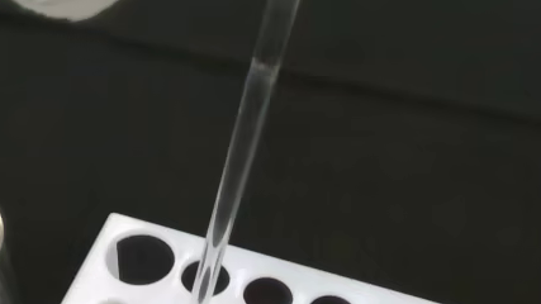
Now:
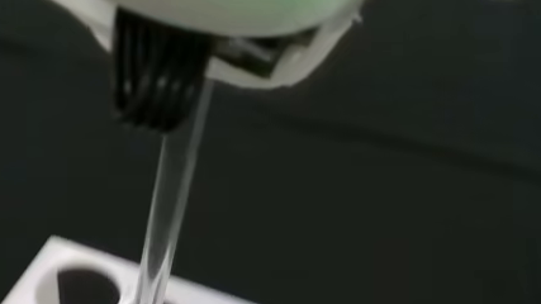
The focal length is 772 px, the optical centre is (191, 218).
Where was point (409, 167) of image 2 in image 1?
[409, 121]
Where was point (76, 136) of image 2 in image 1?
[108, 109]
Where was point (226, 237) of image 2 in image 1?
[249, 195]
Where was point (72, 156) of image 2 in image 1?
[107, 128]
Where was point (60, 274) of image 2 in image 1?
[118, 243]
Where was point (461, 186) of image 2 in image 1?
[455, 136]
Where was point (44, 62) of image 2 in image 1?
[72, 40]
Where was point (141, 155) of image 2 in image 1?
[168, 123]
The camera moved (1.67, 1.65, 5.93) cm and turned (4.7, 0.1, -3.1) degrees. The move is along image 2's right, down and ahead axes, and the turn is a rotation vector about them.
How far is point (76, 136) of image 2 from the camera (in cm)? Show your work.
Match in image 1: (108, 109)
Lens distortion: small
Corrected for the turn = (108, 109) rotated by (-4.7, -0.1, 3.1) degrees = (112, 169)
Disparity in x = 112 - 76 = 36 px
Pixels from centre = 112 - 191 = -79 px
Depth = (focal length * move right - pixels from centre * move ahead) / disparity = (772 * 1.67 - (-79) * 5.93) / 36 = (1289.24 - (-468.47)) / 36 = 1757.71 / 36 = 48.8 cm
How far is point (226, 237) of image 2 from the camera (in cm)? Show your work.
Match in image 1: (249, 195)
Lens distortion: small
Corrected for the turn = (249, 195) rotated by (-4.7, -0.1, 3.1) degrees = (247, 261)
Disparity in y = 261 - 237 = 24 px
Pixels from centre = 261 - 218 = 43 px
Depth = (focal length * move down - pixels from centre * move ahead) / disparity = (772 * 1.65 - 43 * 5.93) / 24 = (1273.8 - 254.99) / 24 = 1018.81 / 24 = 42.5 cm
